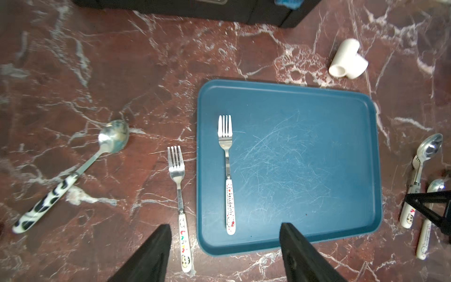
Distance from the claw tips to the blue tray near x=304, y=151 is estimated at 10 in.
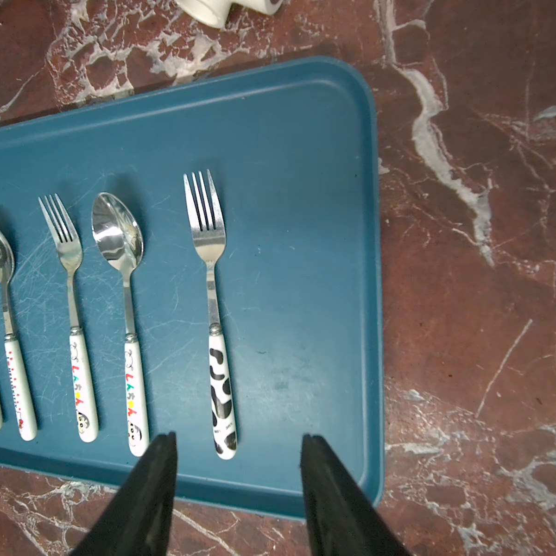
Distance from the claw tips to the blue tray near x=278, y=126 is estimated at 7 in.
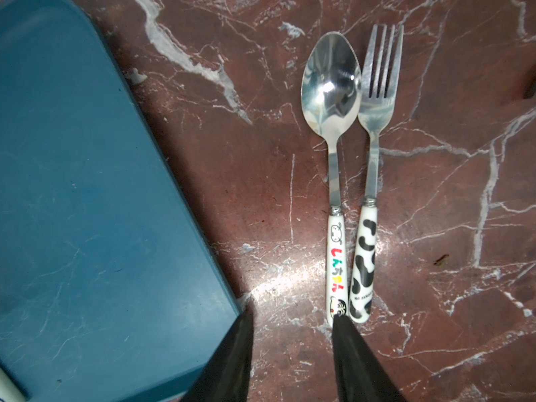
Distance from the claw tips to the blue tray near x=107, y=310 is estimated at 7 in.
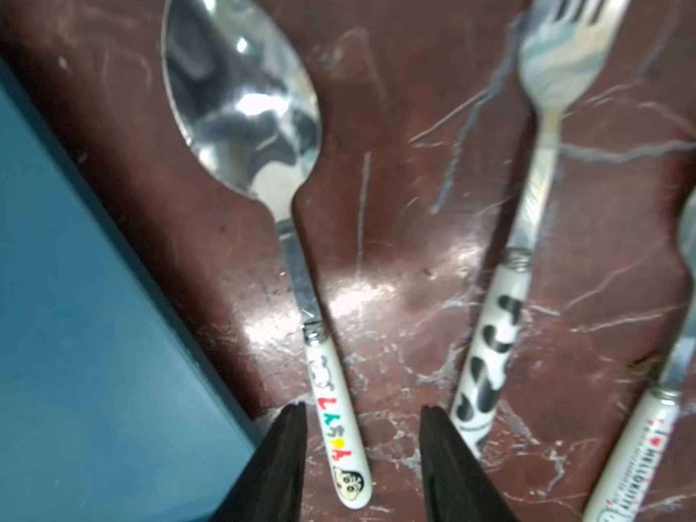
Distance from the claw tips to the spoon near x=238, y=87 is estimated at 4 in.
